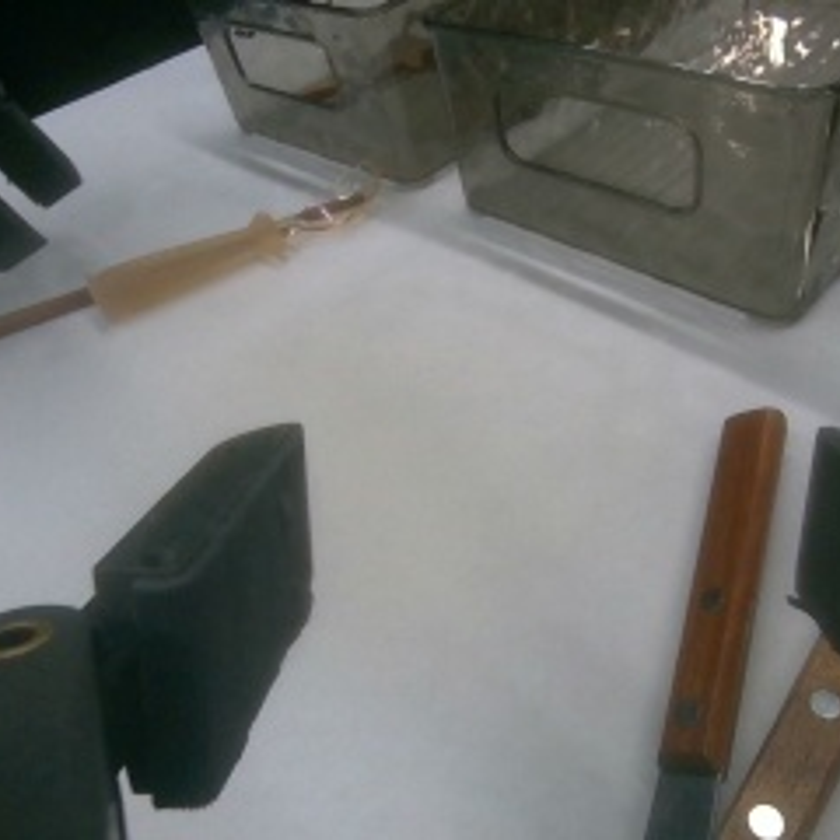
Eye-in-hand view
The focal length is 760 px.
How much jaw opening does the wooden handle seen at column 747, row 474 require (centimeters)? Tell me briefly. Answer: The wooden handle seen at column 747, row 474 measures 1.3 centimeters across.
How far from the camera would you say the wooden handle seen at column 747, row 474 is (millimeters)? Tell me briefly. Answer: Measured from the camera, the wooden handle seen at column 747, row 474 is 189 millimeters away.
